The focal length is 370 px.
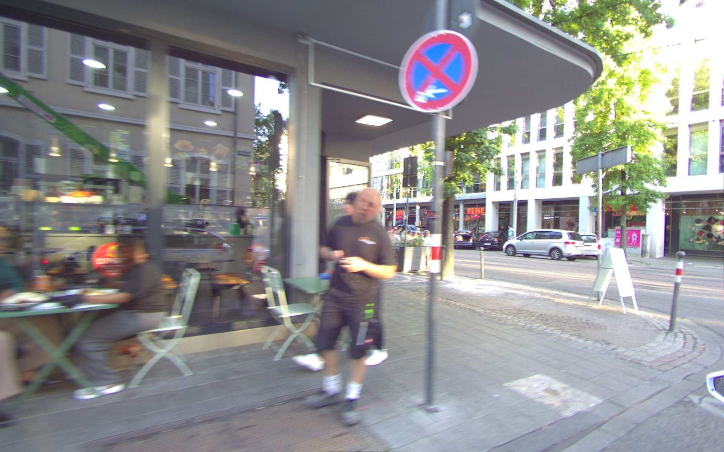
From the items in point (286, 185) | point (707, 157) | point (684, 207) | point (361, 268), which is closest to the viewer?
point (361, 268)

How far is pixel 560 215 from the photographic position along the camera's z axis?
3093 centimetres

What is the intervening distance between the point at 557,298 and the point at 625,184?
1571 cm

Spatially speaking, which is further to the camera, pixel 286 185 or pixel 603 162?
pixel 603 162

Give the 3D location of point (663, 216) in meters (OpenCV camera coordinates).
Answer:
(20.13, -0.79, 24.99)

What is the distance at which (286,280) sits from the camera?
426 cm

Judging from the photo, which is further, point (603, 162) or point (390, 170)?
point (390, 170)

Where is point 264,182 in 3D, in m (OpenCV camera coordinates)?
(-1.40, -0.62, 5.17)

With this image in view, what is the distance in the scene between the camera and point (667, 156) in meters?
22.1

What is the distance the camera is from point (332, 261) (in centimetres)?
271

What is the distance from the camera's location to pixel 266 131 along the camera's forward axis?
16.7ft

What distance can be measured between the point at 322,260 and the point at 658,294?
33.2 feet

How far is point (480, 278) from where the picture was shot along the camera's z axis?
36.3ft

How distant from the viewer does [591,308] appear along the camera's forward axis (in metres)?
7.20

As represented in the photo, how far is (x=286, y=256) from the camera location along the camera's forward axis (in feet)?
14.1

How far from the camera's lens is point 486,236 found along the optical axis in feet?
92.3

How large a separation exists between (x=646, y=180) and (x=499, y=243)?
1008cm

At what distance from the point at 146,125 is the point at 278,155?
1.54 meters

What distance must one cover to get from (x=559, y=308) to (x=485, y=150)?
15.6 feet

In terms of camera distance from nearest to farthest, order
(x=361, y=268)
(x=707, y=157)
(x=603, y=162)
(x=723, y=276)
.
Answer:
(x=361, y=268) < (x=603, y=162) < (x=723, y=276) < (x=707, y=157)

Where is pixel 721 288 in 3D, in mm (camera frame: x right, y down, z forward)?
(10064, 1631, 10487)

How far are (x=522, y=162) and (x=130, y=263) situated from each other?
31.5 metres

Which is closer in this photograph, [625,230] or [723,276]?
[723,276]
